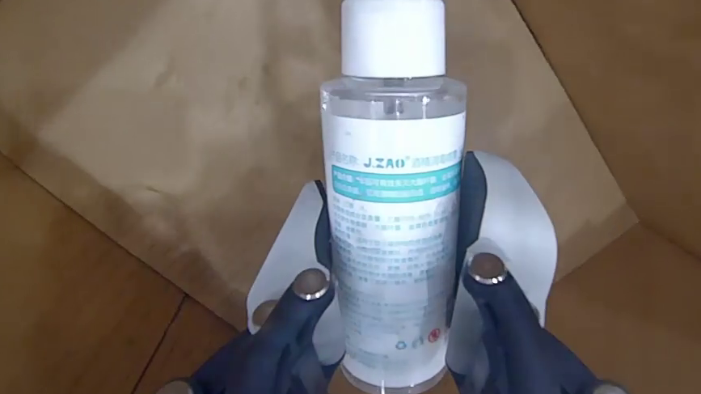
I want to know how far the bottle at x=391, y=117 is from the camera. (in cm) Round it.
9 centimetres
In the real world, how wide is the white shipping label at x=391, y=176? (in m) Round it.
0.03 metres
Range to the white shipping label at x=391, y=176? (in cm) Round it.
10 centimetres
